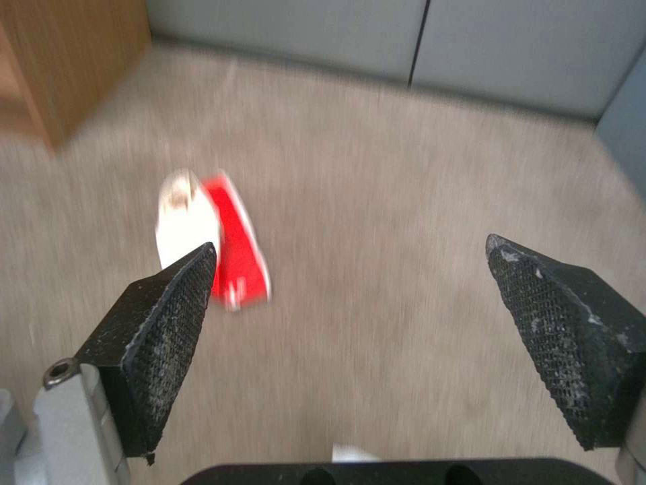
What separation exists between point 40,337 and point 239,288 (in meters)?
0.188

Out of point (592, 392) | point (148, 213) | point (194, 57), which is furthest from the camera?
point (194, 57)

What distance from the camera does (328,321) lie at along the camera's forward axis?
33.8 centimetres

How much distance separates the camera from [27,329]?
0.311m

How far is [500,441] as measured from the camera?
29.3 cm

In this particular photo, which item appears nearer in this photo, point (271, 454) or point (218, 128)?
point (271, 454)

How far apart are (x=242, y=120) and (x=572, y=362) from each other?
1.639ft

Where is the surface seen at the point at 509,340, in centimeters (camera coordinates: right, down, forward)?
(19.7, 7.8, 34.6)

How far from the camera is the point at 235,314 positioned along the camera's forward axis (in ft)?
1.078

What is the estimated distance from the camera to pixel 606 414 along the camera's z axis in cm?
7.7

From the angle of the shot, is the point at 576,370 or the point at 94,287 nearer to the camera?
the point at 576,370

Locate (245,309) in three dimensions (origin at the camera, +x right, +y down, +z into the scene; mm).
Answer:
(-79, 51, 334)

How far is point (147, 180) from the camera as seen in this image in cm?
42.9

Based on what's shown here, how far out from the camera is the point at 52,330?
1.033 feet

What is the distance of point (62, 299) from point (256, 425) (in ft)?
0.748

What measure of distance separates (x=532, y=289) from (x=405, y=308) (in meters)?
0.264

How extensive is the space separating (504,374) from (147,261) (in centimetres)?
39.2

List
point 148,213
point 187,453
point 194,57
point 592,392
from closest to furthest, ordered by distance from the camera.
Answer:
point 592,392
point 187,453
point 148,213
point 194,57

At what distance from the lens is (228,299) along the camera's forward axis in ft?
1.092

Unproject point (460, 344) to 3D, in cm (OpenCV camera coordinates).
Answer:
(14.2, 7.9, 33.9)

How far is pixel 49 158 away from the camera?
1.396ft

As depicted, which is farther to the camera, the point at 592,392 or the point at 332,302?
the point at 332,302

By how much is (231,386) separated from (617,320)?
0.910 ft
